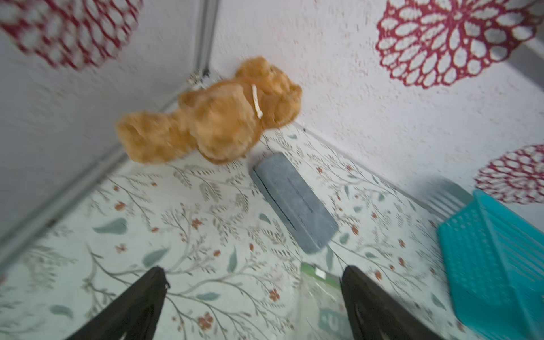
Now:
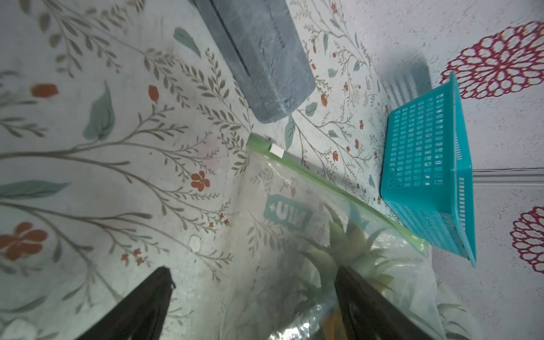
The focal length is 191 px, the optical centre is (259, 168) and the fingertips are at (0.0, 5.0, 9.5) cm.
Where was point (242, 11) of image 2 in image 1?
[288, 203]
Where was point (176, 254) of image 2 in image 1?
out of view
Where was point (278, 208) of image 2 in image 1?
[330, 320]
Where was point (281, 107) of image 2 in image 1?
[316, 246]
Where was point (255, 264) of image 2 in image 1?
out of view
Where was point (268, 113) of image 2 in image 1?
[309, 249]
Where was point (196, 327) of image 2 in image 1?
out of view
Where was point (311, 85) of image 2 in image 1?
[335, 228]
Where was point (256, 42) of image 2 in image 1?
[297, 216]
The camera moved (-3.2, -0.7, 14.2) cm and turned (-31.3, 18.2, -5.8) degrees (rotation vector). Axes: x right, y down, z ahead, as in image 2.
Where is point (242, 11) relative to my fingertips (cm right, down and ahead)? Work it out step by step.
Same point in image 1: (288, 203)
Lens distortion: small, but non-square pixels can throw off triangulation
Depth ≈ 13.4 cm
Right of the camera ≈ -1.1 cm
Down from the camera ≈ -10.4 cm
Offset = (right, down, depth) − fingertips = (-1.1, -10.4, 13.4) − (0.0, 5.0, 9.5) = (-1.1, -15.4, 3.9) cm
Would closing now pinch that exact spot? no
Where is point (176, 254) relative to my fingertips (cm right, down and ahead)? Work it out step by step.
Same point in image 1: out of view, so can't triangulate
Depth ≈ 12.7 cm
Right of the camera ≈ -5.4 cm
Down from the camera ≈ 5.4 cm
Offset = (right, down, depth) − fingertips = (-5.4, 5.4, 12.7) − (0.0, 5.0, 9.5) = (-5.4, 0.4, 3.2) cm
Would closing now pinch that exact spot? no
